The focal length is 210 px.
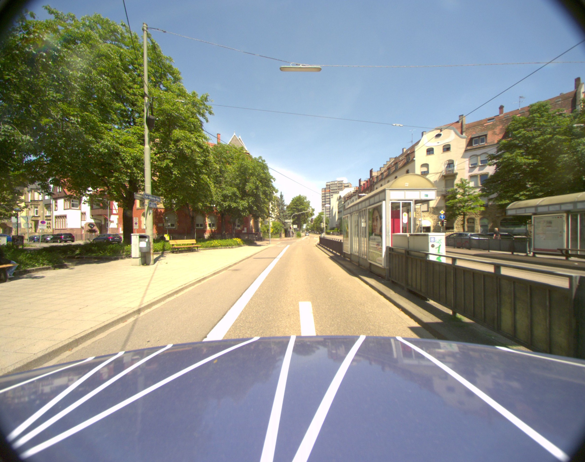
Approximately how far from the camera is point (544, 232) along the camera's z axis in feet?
32.8

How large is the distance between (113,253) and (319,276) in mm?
10652

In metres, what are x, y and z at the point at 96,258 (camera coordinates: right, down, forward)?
(-10.21, 1.30, 10.61)

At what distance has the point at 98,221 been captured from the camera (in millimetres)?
41988

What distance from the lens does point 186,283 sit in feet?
21.5

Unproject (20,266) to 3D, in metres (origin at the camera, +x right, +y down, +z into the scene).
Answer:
(-8.81, 1.08, 6.62)

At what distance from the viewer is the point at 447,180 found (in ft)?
119

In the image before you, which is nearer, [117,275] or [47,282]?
[47,282]

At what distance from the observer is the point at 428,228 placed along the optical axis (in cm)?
4295

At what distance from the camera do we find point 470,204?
3443 cm

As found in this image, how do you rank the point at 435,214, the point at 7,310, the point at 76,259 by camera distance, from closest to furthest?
1. the point at 7,310
2. the point at 76,259
3. the point at 435,214

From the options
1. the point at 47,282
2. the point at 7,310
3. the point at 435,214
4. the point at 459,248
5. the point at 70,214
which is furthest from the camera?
the point at 70,214

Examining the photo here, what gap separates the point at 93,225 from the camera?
41498 millimetres

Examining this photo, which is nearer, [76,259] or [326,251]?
[76,259]

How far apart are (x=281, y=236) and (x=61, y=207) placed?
45254 mm

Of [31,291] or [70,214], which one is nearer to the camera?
[31,291]

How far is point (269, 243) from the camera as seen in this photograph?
3085cm

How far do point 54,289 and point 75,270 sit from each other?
3.07 metres

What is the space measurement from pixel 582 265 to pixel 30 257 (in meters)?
22.2

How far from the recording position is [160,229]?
30.8m

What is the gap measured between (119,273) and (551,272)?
16.5m

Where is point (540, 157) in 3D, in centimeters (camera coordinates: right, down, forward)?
(2226, -681, 1850)

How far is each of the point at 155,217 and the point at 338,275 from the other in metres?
32.0
